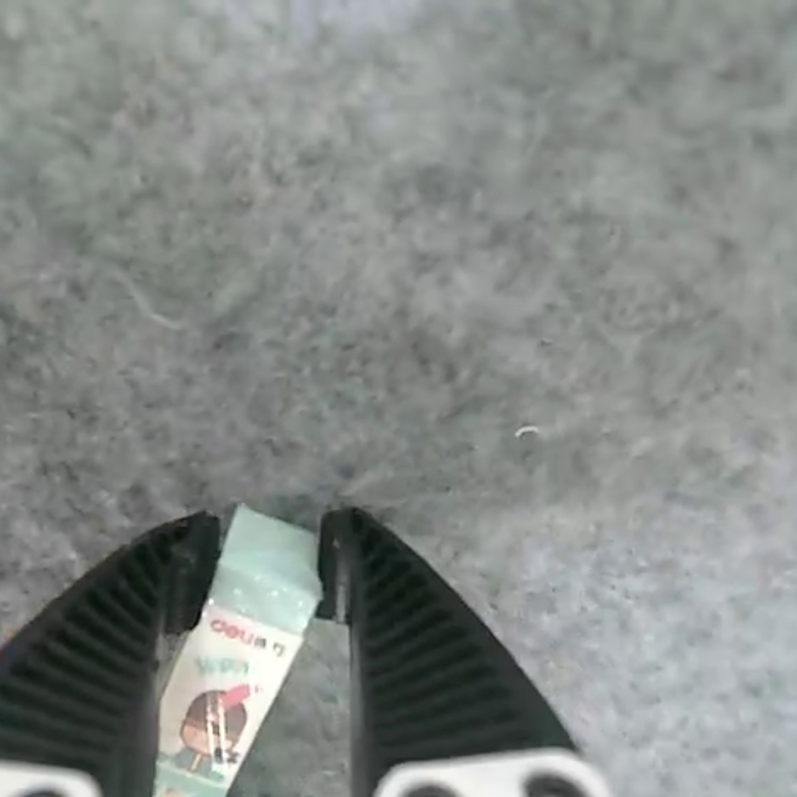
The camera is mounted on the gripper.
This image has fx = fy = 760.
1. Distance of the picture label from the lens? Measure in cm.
12.1 centimeters, roughly.
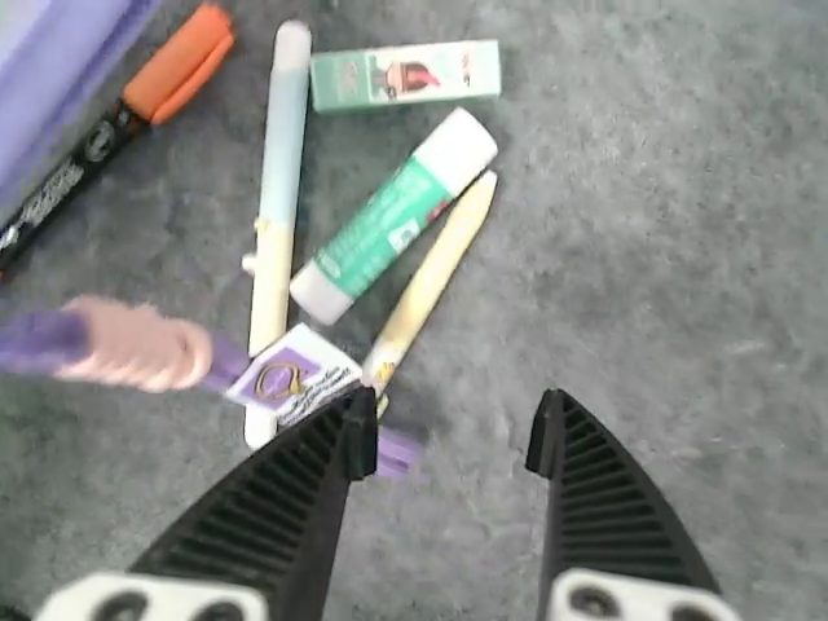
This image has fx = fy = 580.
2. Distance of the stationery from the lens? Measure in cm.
18.8 centimeters, roughly.
